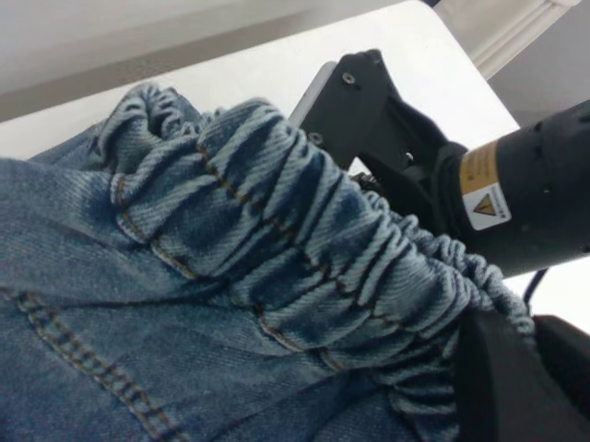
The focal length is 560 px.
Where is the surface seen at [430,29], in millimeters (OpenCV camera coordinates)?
(146, -224, 640)

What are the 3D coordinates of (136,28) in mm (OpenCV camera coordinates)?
(-127, -155, 440)

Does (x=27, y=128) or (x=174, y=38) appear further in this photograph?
(x=174, y=38)

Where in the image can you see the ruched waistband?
(305, 250)

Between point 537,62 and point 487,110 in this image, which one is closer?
point 487,110

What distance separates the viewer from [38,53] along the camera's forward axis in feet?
1.286

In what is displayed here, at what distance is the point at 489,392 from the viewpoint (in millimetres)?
94

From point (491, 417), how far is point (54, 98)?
43.8 cm

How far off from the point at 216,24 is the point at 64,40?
0.150 meters

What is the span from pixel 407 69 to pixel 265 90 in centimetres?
19.2

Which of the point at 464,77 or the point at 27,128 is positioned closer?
the point at 27,128

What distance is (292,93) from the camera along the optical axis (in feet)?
1.532

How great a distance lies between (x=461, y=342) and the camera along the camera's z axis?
126 millimetres

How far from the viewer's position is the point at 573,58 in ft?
4.214

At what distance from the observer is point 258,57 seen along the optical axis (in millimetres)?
466

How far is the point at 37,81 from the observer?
1.361 ft

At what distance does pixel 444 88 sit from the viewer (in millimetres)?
599

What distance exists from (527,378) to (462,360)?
2.5 centimetres
